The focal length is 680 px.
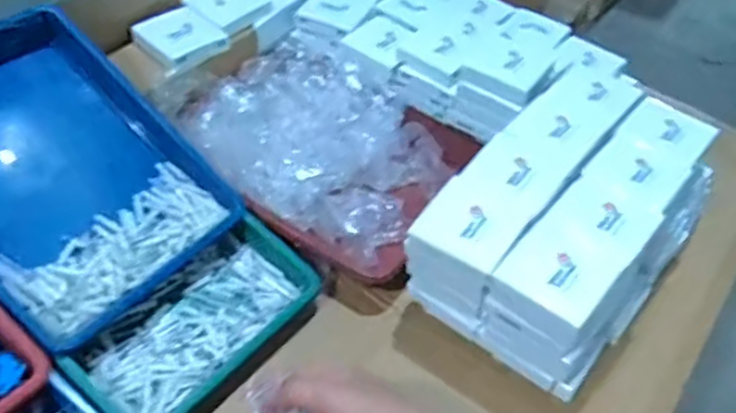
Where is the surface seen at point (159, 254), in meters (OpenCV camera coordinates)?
(-0.209, 0.048, 0.689)

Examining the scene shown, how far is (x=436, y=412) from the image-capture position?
0.661 m

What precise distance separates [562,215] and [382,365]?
0.229m

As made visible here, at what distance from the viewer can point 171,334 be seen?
0.665 m

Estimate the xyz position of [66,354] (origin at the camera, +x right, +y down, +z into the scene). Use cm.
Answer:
(-26.8, 13.1, 60.9)

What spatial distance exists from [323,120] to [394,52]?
132 millimetres

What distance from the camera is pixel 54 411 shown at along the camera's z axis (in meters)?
0.602

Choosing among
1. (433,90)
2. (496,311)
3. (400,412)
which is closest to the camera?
(400,412)

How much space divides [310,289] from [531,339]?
23.4cm

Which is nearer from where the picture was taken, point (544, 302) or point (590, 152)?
point (544, 302)

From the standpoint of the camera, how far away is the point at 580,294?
0.579 meters

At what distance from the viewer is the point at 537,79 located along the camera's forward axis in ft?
2.596

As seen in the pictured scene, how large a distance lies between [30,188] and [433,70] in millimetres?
473

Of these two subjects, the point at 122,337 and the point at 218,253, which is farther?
the point at 218,253

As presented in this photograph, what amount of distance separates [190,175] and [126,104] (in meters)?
0.113

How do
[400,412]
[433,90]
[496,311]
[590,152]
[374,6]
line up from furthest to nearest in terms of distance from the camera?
1. [374,6]
2. [433,90]
3. [590,152]
4. [496,311]
5. [400,412]

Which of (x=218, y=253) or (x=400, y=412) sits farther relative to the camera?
(x=218, y=253)

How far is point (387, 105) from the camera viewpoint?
0.884 metres

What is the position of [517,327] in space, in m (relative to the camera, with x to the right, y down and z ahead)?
(0.138, 0.111, 0.630)

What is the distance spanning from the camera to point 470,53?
2.762ft

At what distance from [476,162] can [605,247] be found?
155 millimetres

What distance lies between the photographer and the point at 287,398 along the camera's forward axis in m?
0.496

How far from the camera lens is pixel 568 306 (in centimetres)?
57.1
